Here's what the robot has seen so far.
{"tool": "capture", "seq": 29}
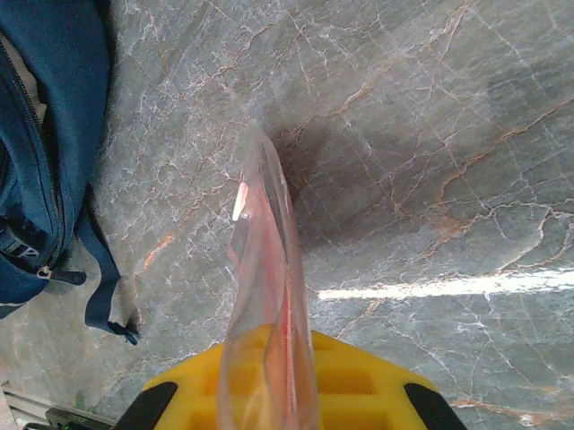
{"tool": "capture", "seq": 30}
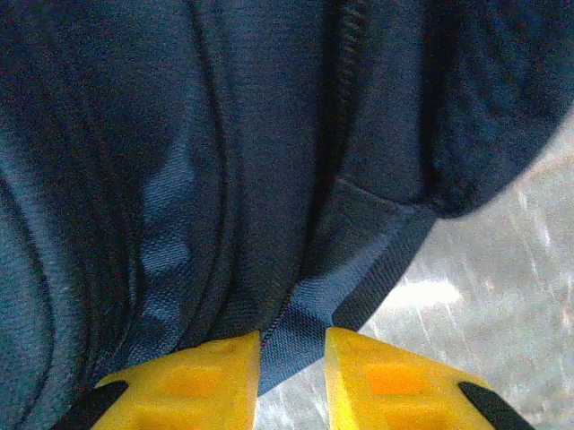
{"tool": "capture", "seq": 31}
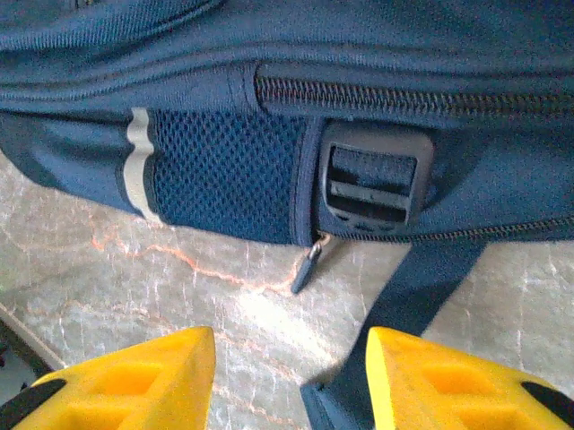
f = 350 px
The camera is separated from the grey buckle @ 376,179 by 10.6 centimetres.
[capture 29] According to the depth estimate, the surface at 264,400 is 5.9 centimetres from the camera.
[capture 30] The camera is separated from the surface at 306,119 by 10.1 centimetres.
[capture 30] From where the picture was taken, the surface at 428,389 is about 6.2 centimetres away.
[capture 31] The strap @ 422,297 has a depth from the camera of 15.3 centimetres.
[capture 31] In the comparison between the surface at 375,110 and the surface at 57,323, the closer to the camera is the surface at 375,110.
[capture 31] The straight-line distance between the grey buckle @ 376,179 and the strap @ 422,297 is 7.4 centimetres.
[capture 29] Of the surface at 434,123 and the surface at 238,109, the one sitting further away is the surface at 238,109.
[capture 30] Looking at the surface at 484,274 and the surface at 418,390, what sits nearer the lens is the surface at 418,390.
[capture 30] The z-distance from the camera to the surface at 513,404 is 12.5 centimetres.
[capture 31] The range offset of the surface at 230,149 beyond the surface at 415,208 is 2.7 centimetres.
